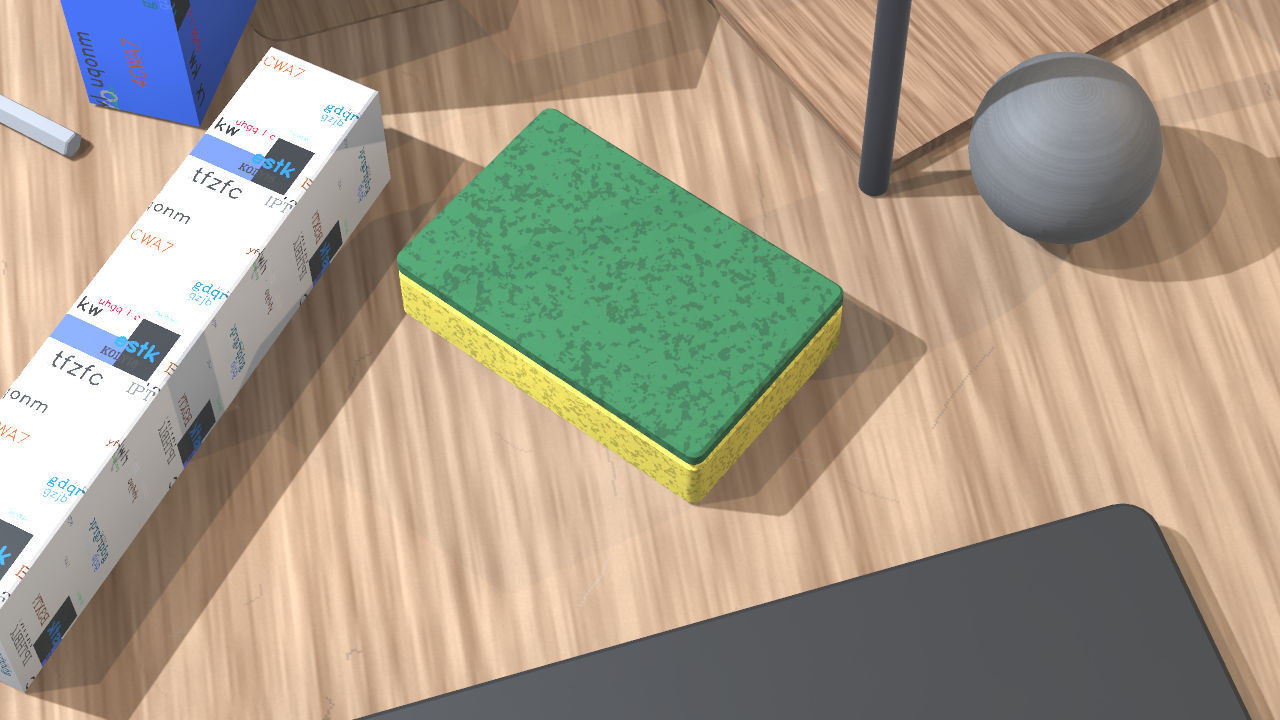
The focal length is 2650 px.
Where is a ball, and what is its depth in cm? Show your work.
Position in the image: (1065, 147)
Edges: (968, 148), (1162, 148)
Span in pixels = 1162 - 968 = 194 px
True span ≈ 5.6 cm
Depth = focal length · true span / span in pixels = 2650 · 5.6 / 194 = 76.5 cm
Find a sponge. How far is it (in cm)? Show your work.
Position in the image: (621, 302)
Edges: (462, 191), (782, 406)
Span in pixels = √((782 - 462)² + (406 - 191)²) = 386 px
True span ≈ 11.4 cm
Depth = focal length · true span / span in pixels = 2650 · 11.4 / 386 = 78.3 cm
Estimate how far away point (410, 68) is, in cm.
83.9
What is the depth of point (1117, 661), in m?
0.712
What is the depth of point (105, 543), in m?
0.731
